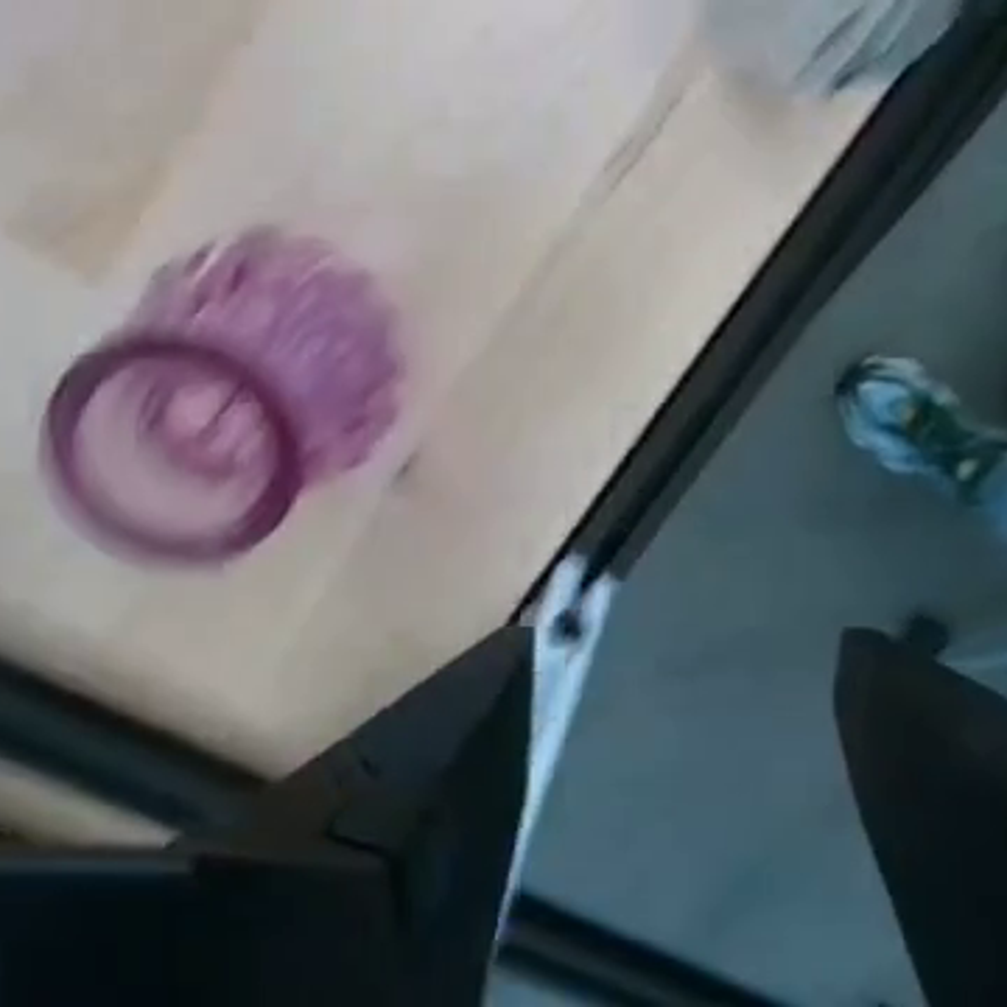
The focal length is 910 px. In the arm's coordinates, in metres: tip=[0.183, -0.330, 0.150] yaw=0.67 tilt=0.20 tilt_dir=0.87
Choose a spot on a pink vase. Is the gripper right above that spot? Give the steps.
Pink vase: pixel (194, 420)
Where the gripper would land: (545, 410)
Offset right in the image: about -0.066 m
Offset up in the image: about 0.023 m
Image right, in the arm's axes = (cos(yaw), sin(yaw)) = (cos(0.67), sin(0.67)) = (0.784, 0.621)
Image up, in the arm's axes = (-sin(yaw), cos(yaw)) = (-0.621, 0.784)
Move = offset right * image right + offset up * image up = -0.066 * (0.784, 0.621) + 0.023 * (-0.621, 0.784) = (-0.066, -0.023) m
Goal = tip + move = (0.183, -0.330) + (-0.066, -0.023) = (0.117, -0.353) m
Length of the move = sqrt((-0.066)^2 + (-0.023)^2) = 0.070 m
Lined up (within 0.02 m)? 0.070 >= 0.02, so no
